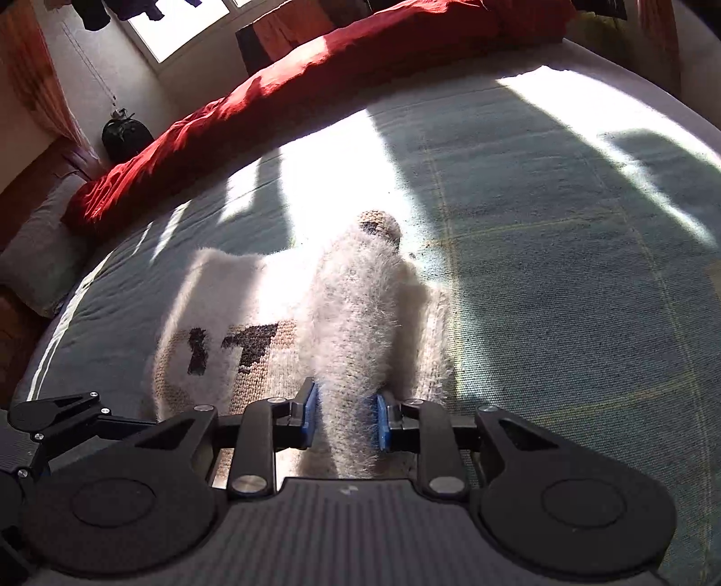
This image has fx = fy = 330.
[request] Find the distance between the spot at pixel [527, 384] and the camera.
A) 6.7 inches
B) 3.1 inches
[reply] A
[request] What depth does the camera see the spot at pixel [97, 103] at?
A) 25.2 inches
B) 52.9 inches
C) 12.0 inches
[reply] B
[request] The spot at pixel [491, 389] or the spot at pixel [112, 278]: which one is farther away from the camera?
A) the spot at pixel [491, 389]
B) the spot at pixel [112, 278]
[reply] B
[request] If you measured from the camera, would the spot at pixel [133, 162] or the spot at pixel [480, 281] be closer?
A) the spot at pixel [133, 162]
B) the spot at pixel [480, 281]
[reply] B
